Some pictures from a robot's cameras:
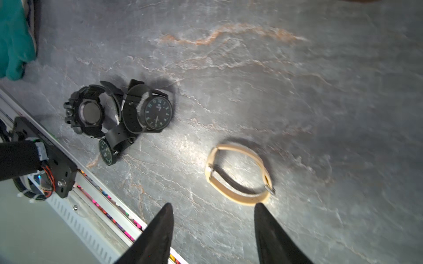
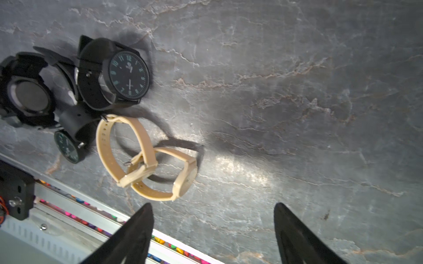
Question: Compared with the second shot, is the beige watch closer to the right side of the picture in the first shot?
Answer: yes

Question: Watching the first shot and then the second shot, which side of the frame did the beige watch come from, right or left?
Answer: right

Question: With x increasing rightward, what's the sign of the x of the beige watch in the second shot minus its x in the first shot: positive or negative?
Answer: negative

